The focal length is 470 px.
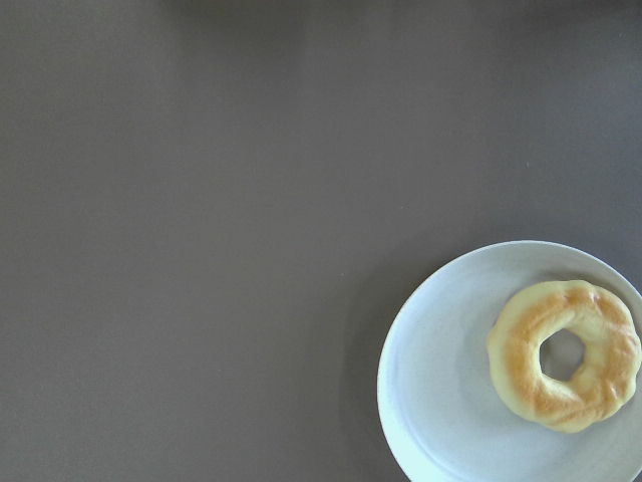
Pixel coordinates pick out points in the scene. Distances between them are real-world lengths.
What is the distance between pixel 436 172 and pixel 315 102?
3.98 inches

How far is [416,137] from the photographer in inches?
13.31

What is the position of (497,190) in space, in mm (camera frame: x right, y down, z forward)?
(128, -39, 340)

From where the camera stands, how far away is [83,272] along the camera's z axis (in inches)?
13.38

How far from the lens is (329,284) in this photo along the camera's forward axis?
0.341 m

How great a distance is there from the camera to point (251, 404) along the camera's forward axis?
343 millimetres

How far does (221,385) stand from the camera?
0.342 meters

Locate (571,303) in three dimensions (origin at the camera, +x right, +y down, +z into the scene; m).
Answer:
(0.166, 0.040, 0.309)

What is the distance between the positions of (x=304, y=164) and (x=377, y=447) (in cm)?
21.6

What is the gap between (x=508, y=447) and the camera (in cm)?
33.4

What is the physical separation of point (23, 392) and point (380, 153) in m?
0.316

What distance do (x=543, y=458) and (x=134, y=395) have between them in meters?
0.298

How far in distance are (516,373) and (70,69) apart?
377mm

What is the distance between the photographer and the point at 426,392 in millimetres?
337

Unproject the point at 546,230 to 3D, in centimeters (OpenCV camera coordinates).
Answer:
(16.4, -1.0, 34.0)

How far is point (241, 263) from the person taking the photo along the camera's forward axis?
340 millimetres

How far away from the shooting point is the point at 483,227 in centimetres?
34.1

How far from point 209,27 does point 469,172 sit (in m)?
0.215
